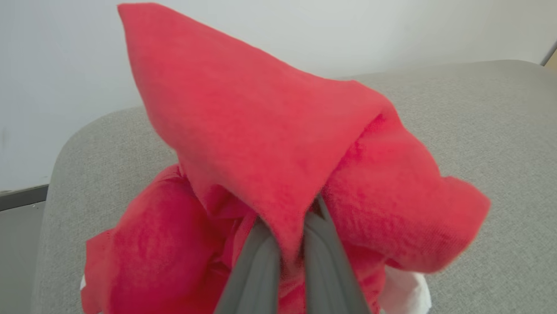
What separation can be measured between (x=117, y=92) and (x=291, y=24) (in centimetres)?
40.9

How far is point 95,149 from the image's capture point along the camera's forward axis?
0.31 m

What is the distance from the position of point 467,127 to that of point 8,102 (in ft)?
2.56

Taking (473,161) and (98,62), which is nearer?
(473,161)

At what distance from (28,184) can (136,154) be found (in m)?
0.57

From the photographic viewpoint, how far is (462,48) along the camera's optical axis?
92.1 centimetres

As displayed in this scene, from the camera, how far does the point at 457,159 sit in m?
0.31

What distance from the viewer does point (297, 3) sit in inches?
24.81

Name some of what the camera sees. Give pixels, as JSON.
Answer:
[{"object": "red clothing", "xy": [267, 115]}]

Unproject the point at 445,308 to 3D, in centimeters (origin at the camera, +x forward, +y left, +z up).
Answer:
(19.2, -12.6, -11.2)

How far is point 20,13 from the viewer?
0.46 m

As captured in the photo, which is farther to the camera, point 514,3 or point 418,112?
point 514,3

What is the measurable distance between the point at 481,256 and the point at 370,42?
2.200ft

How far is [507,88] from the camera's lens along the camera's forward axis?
440 millimetres

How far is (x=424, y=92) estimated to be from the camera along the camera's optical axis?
39.8 centimetres

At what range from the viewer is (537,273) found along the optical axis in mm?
218

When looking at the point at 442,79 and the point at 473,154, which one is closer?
the point at 473,154

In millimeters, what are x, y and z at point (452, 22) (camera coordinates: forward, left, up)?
(832, -500, 385)
